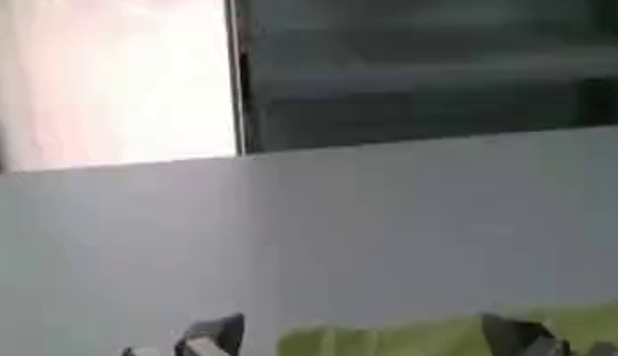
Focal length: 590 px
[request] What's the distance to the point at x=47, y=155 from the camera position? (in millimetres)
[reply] Its depth is about 1658 mm.
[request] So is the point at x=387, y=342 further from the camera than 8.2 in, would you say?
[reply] Yes.
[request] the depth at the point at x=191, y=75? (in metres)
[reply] Somewhere near 1.608 m.
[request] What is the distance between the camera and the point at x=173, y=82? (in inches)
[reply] Its depth is about 63.4 in.
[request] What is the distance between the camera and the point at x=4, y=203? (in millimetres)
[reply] That's 452 mm.
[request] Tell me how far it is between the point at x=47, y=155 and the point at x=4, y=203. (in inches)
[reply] I get 51.4 in.
